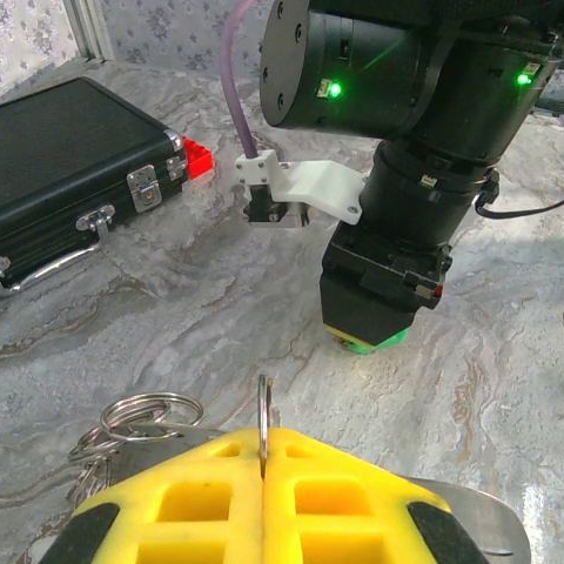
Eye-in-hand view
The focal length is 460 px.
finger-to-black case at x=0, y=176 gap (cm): 38.1
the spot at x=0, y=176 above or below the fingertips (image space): above
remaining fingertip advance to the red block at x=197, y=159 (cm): 41.7
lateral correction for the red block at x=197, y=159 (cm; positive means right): -6.4
